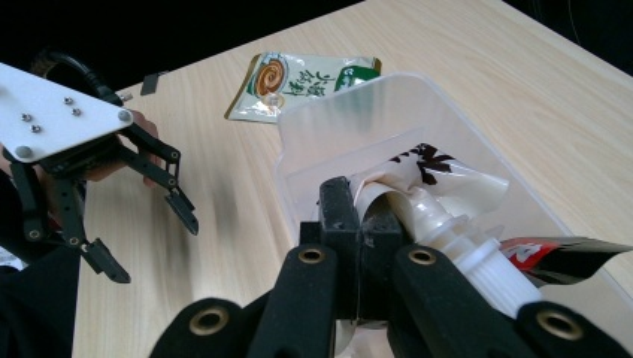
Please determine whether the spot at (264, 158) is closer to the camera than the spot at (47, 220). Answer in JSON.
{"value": false}
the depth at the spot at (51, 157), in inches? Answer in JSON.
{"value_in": 8.3}
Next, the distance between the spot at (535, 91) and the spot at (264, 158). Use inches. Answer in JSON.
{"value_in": 12.2}
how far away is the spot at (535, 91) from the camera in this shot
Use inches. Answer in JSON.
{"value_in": 14.2}
